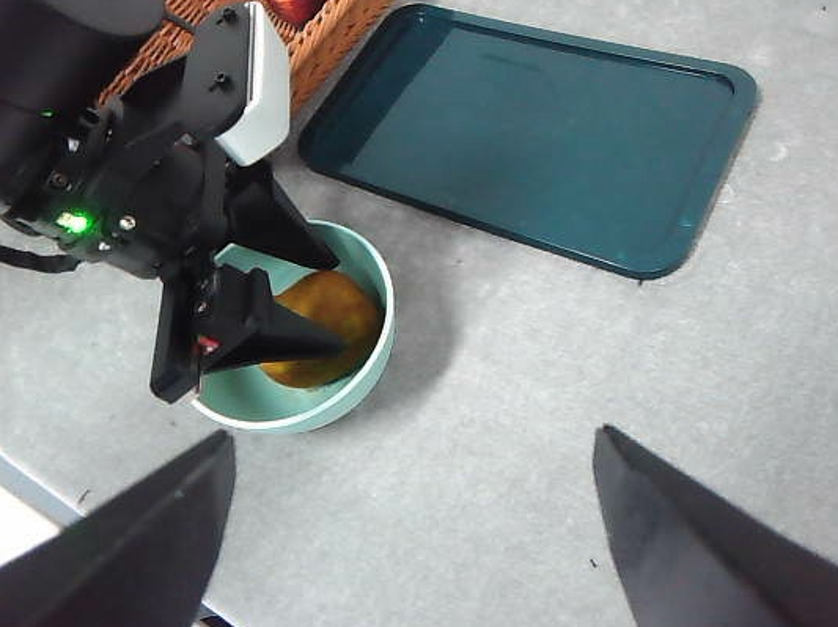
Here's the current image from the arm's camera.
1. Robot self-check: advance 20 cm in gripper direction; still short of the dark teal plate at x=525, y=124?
yep
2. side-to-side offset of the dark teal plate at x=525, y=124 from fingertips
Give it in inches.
2.8 in right, approximately.
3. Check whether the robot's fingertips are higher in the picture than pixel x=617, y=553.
Yep.
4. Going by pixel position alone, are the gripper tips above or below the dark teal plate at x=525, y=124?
The gripper tips appear below the dark teal plate at x=525, y=124 in the image.
